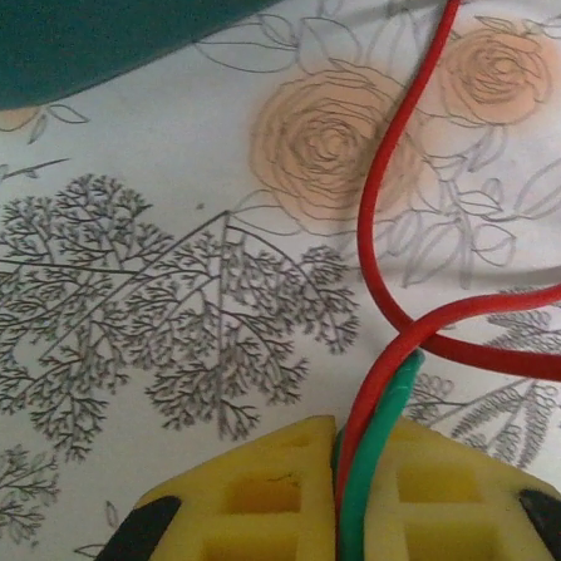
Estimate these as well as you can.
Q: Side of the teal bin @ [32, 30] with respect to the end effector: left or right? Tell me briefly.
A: The teal bin @ [32, 30] is positioned to the gripper's left.
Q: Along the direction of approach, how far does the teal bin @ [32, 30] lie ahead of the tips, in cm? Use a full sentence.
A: Along where the gripper points, the separation between its tips and the teal bin @ [32, 30] is 2.8 cm.
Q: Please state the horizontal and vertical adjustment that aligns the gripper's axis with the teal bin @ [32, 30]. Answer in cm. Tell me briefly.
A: The gripper should go 5.8 cm left and 7.1 cm up.
